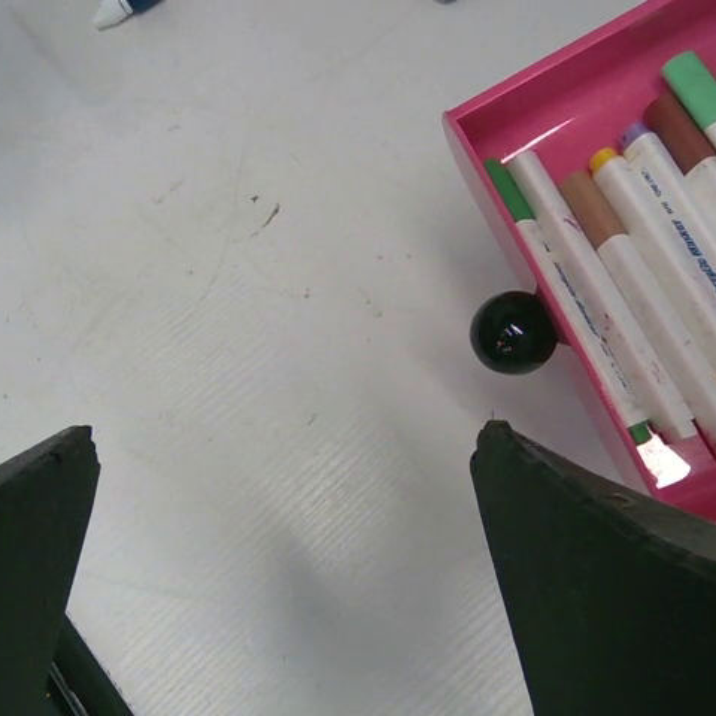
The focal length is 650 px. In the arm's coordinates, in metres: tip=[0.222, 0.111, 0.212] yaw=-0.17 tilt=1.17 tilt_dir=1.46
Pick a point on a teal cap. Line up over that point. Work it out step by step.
Teal cap: pixel (691, 81)
Going straight down, the gripper lands at: (341, 505)
Error right in the picture ≈ 0.141 m
Error up in the picture ≈ 0.140 m
Picture right, in the arm's axes = (cos(yaw), sin(yaw)) = (cos(-0.17), sin(-0.17)) = (0.986, -0.169)
Picture up, in the arm's axes = (-sin(yaw), cos(yaw)) = (0.169, 0.986)
Move = error right × picture right + error up × picture up = 0.141 × (0.986, -0.169) + 0.140 × (0.169, 0.986) = (0.163, 0.114) m
Goal = tip + move = (0.222, 0.111) + (0.163, 0.114) = (0.385, 0.225) m
Length of the move = √(0.163² + 0.114²) = 0.199 m
Lined up before moving (within 0.02 m)? 0.199 ≥ 0.02, so no
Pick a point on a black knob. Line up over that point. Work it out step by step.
Black knob: pixel (510, 331)
Going straight down, the gripper lands at: (341, 505)
Error right in the picture ≈ 0.070 m
Error up in the picture ≈ 0.049 m
Picture right, in the arm's axes = (cos(yaw), sin(yaw)) = (cos(-0.17), sin(-0.17)) = (0.986, -0.169)
Picture up, in the arm's axes = (-sin(yaw), cos(yaw)) = (0.169, 0.986)
Move = error right × picture right + error up × picture up = 0.070 × (0.986, -0.169) + 0.049 × (0.169, 0.986) = (0.077, 0.036) m
Goal = tip + move = (0.222, 0.111) + (0.077, 0.036) = (0.299, 0.147) m
Length of the move = √(0.077² + 0.036²) = 0.085 m
Lined up before moving (within 0.02 m)? 0.085 ≥ 0.02, so no
